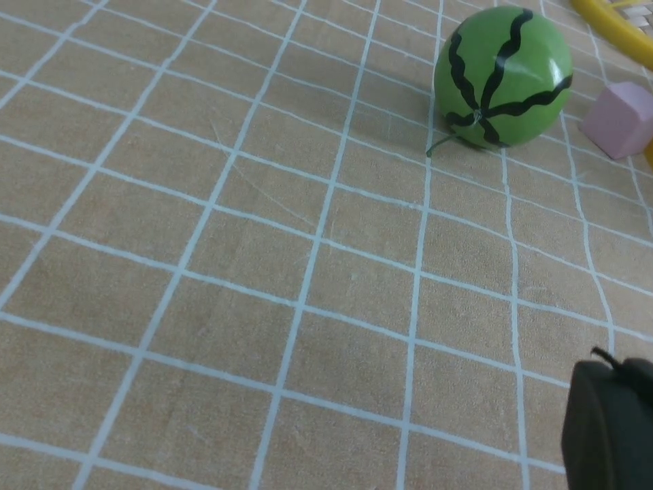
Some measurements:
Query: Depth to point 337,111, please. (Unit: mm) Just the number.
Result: 343
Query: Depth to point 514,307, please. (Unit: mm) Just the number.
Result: 277
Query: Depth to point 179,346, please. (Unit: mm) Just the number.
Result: 217
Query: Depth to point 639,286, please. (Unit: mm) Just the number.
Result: 316
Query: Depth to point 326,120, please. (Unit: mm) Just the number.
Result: 335
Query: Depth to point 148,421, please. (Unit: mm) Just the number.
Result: 196
